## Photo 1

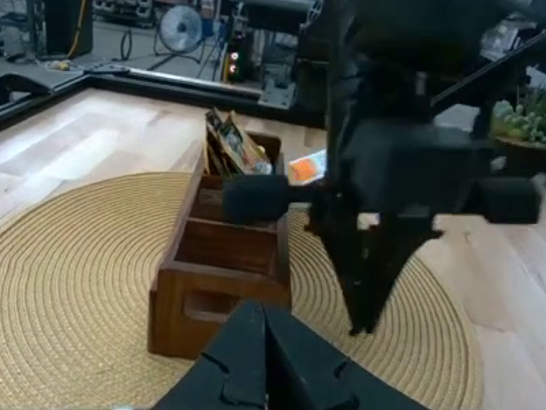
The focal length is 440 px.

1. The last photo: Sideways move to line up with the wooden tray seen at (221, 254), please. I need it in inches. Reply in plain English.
The arm's lateral step to align the jaws with the wooden tray seen at (221, 254) is 0.5 inches left.
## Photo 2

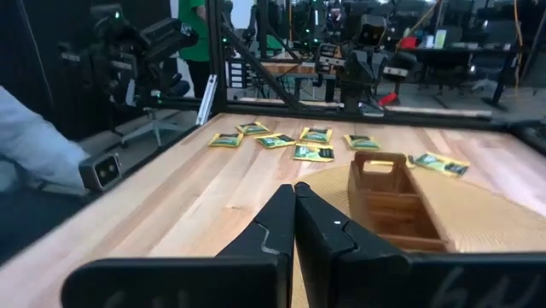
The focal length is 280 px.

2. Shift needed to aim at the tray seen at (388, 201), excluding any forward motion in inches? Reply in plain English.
Getting the TCP in line with the tray seen at (388, 201) takes 5.0 inches right and 4.5 inches down.
